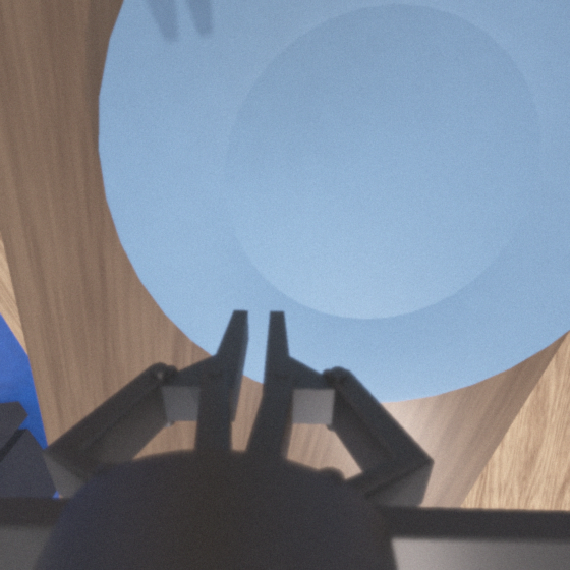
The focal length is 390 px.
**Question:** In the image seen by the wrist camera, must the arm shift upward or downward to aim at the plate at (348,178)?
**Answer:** Up.

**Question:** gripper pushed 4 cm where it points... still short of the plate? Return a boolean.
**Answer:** True

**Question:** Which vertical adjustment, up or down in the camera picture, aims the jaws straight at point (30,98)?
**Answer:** Up.

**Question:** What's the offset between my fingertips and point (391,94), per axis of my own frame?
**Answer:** 5.4 cm right, 7.2 cm up, 7.3 cm forward.

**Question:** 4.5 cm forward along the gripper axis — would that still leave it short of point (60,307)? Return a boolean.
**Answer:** True

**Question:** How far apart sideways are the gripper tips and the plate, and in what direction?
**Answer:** 3.9 cm right.

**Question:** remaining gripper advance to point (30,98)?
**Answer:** 8.3 cm.

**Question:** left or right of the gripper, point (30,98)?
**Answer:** Left.

